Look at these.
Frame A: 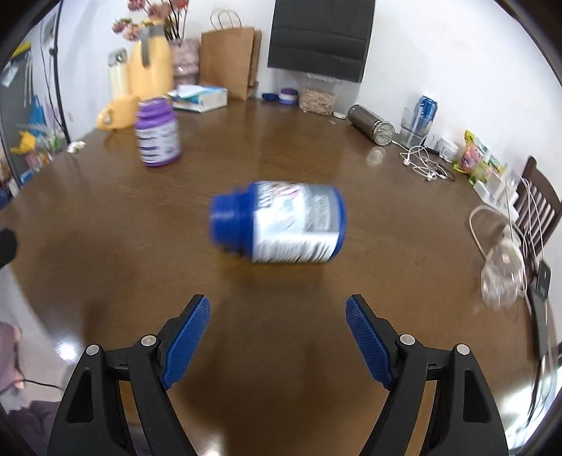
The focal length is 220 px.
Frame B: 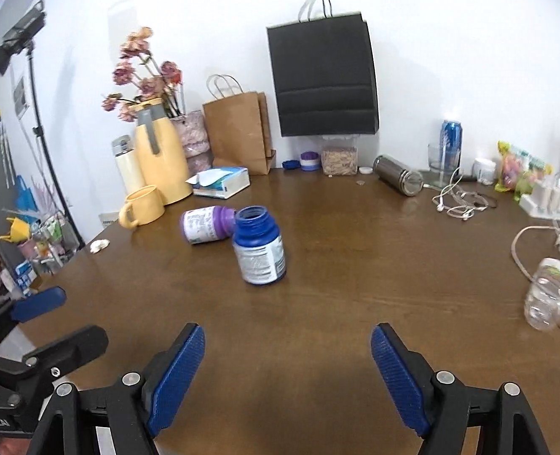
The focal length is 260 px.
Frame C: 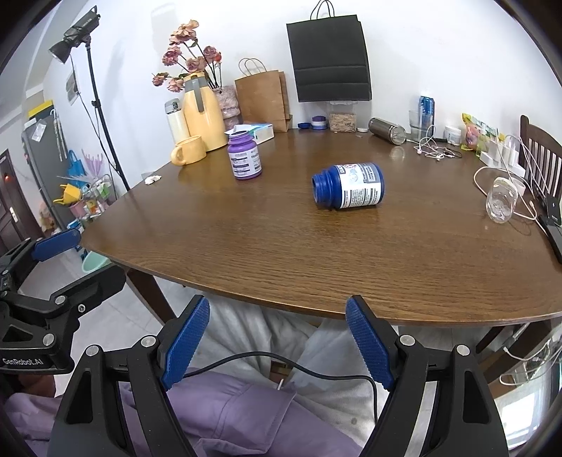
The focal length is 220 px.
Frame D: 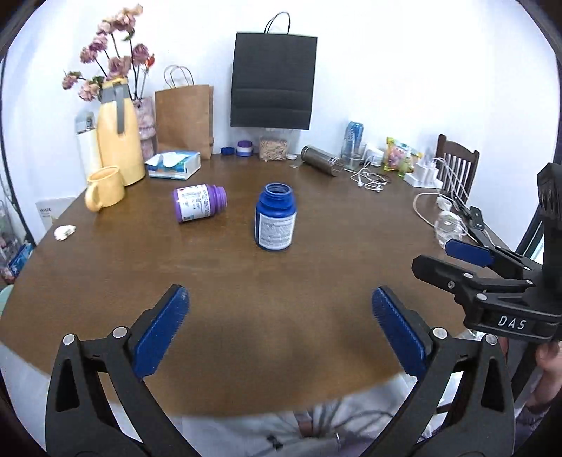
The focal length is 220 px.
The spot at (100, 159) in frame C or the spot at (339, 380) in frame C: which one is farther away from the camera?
spot at (100, 159) in frame C
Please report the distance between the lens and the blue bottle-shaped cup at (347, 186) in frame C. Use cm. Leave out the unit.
26.8
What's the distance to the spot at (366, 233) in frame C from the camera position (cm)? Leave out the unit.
26.1
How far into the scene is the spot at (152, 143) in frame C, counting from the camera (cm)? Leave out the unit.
109.3
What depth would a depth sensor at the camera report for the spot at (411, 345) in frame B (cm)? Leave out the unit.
23.0
